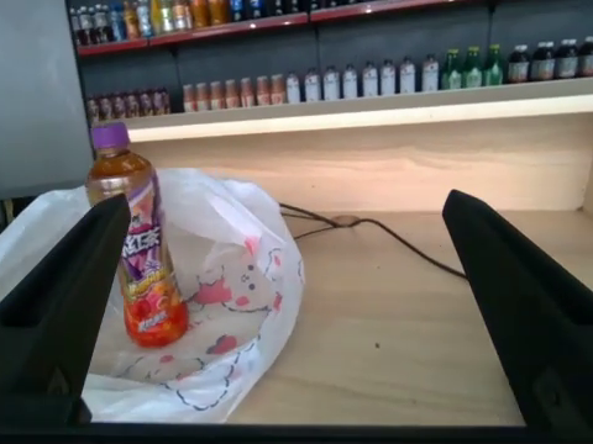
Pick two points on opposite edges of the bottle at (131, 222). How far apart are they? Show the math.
Physical size ≈ 21.8 cm
Edges: (107, 125), (162, 346)
Size in pixels = √((162 − 107)² + (346 − 125)²) = 228 px
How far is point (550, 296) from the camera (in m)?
0.085
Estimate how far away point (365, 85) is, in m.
1.790
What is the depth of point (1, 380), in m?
0.065
